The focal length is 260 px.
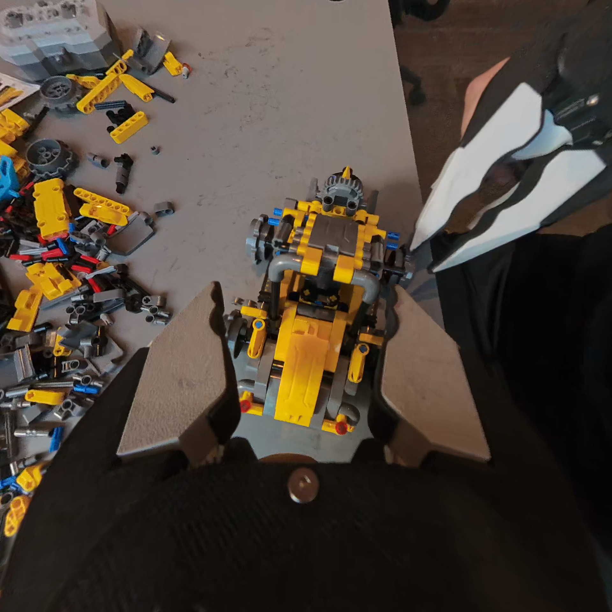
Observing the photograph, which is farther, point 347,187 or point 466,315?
point 466,315

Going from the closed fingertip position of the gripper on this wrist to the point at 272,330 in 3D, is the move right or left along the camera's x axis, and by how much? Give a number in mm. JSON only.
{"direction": "left", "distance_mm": 20}

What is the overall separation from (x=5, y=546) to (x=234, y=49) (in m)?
0.48

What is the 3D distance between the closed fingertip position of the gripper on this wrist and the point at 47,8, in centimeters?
38.5

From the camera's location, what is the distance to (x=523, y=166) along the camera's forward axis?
187 mm

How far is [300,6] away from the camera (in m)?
0.31

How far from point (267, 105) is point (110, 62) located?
0.562 feet

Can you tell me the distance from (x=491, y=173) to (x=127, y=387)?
26.3 cm

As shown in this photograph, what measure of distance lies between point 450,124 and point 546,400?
1314mm

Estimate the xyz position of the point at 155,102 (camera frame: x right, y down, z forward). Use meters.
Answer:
(-0.157, -0.212, 0.269)

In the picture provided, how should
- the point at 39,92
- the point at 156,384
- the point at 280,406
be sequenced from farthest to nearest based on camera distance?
the point at 39,92
the point at 280,406
the point at 156,384

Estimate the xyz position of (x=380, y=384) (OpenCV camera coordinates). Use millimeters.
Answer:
(22, 23, 75)

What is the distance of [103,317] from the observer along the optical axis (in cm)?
20.5

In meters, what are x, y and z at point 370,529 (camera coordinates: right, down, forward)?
(0.011, 0.038, 0.044)

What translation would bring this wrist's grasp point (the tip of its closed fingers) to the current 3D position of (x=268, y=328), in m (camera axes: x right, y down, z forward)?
(-0.023, 0.029, 0.004)

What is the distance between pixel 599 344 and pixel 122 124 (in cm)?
47.2

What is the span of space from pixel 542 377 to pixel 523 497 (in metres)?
0.28

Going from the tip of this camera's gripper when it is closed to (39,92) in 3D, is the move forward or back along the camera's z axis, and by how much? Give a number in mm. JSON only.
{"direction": "forward", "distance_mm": 113}

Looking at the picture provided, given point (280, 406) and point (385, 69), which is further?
point (385, 69)

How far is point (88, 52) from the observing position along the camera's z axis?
0.26 m

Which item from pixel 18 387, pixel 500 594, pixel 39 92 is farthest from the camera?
pixel 39 92

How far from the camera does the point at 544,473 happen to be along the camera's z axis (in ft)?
0.18

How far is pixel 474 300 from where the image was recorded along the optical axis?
32.0 centimetres

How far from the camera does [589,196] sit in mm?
146

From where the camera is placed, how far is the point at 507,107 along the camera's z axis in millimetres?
142

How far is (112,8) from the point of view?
0.995 feet

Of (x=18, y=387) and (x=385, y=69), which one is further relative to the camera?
(x=385, y=69)
